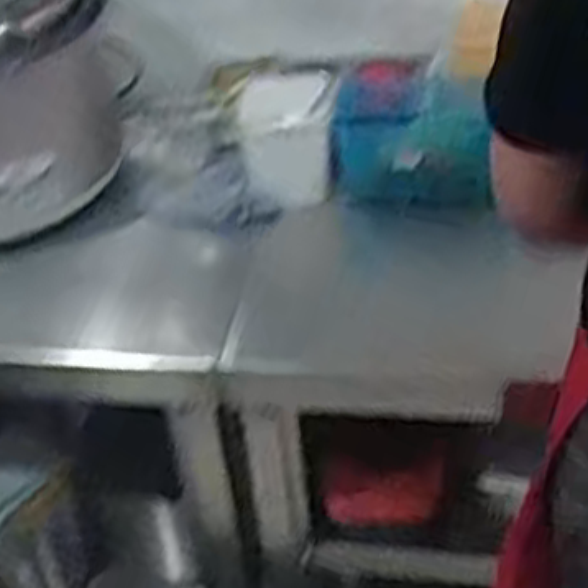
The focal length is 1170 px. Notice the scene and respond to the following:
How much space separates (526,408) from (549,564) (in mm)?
208

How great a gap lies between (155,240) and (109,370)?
242 mm

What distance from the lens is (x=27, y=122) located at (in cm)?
146.0

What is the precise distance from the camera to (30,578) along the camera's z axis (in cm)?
184.4

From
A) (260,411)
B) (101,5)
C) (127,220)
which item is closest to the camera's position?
(260,411)

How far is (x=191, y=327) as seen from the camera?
5.246 feet

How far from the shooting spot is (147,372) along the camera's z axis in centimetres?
131.4

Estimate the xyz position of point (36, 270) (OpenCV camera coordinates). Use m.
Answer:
(-0.338, -0.031, 1.525)

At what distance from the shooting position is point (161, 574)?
5.915ft

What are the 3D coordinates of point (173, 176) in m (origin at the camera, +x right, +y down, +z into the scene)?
(-0.174, -0.169, 1.677)

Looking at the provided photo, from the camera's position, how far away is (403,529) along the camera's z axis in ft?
4.837

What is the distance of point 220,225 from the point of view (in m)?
1.516

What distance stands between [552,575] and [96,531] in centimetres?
91.5

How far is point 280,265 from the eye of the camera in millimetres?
1551

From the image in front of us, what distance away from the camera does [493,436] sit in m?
1.290

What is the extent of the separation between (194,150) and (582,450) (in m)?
0.858

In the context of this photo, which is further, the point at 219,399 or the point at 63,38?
the point at 63,38

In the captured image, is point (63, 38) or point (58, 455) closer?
point (63, 38)

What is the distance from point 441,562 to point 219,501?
0.301m

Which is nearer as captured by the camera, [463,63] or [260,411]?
[260,411]

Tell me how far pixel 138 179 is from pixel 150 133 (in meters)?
0.077

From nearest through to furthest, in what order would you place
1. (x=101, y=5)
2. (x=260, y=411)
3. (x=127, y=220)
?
(x=260, y=411)
(x=127, y=220)
(x=101, y=5)

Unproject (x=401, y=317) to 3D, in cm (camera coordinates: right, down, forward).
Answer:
(14.6, 3.3, 160.1)
